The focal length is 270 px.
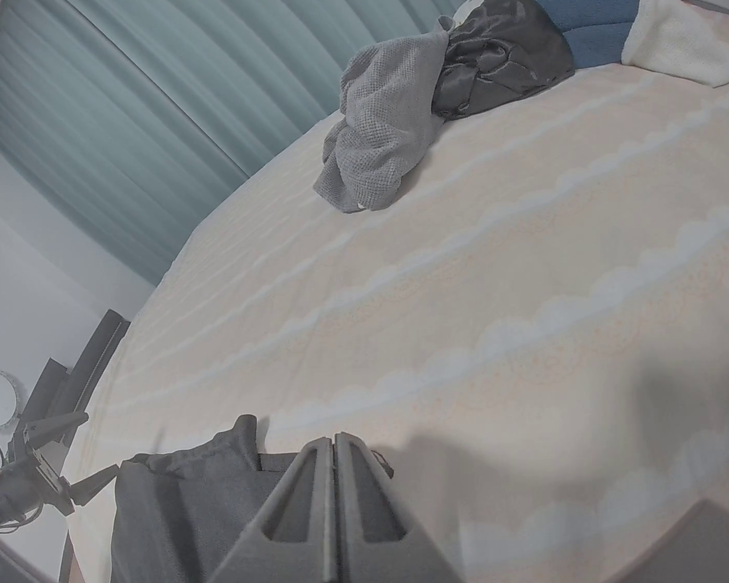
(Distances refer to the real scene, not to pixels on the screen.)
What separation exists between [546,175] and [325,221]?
218 mm

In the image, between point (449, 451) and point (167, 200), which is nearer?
point (449, 451)

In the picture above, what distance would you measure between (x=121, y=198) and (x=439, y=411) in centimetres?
233.3

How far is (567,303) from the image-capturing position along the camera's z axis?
0.349 ft

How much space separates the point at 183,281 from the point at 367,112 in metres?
0.62

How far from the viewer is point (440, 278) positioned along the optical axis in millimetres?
157

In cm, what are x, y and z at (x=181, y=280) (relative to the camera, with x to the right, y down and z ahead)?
(-49.6, -3.3, 62.8)

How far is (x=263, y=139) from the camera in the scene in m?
1.29

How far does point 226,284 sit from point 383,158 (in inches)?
11.37

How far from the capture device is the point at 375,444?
0.381ft

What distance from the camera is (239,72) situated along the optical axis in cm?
101.9

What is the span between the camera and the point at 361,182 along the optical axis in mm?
229

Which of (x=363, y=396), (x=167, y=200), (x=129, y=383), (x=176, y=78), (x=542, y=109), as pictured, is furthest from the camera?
(x=167, y=200)

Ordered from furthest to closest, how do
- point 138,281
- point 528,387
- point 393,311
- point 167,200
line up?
point 138,281 → point 167,200 → point 393,311 → point 528,387

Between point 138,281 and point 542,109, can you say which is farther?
point 138,281

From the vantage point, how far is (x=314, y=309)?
20.7cm

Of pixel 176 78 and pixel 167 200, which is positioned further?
pixel 167 200

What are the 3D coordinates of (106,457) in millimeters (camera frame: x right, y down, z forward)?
(-439, 290, 283)

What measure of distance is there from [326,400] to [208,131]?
166.7cm

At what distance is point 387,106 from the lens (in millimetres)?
223

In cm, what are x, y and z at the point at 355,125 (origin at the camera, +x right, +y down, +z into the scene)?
(-0.5, -15.5, 22.8)

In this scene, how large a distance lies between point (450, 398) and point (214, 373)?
0.751 ft

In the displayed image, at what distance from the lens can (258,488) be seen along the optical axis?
0.12 metres
